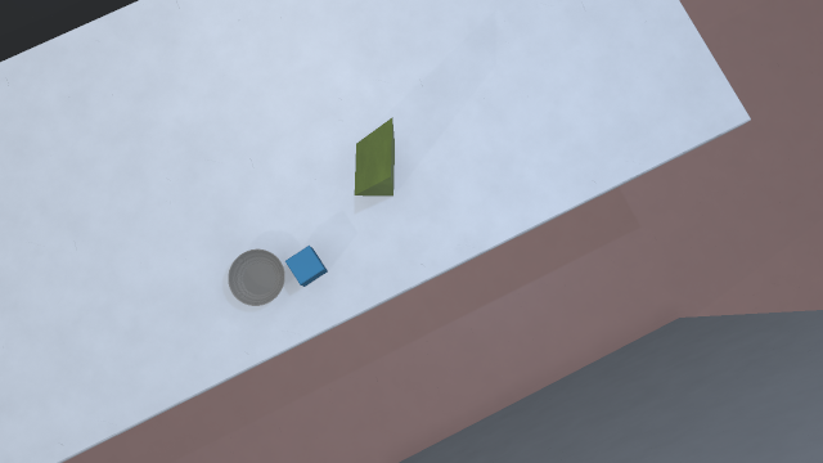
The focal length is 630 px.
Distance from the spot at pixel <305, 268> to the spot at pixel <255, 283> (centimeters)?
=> 9.0 cm
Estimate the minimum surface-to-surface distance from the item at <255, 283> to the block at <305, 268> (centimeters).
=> 0.7 cm
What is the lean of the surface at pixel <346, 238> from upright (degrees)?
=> 90°
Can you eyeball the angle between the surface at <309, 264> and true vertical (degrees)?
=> 89°
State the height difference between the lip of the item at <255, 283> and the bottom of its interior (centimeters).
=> 1.9 cm
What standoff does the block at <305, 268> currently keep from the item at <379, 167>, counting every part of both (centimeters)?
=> 10.0 cm
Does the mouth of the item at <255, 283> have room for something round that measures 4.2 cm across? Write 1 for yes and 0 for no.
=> 1
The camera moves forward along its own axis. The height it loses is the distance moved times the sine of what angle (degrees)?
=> 81°
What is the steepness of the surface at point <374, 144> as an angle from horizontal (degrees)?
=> 64°
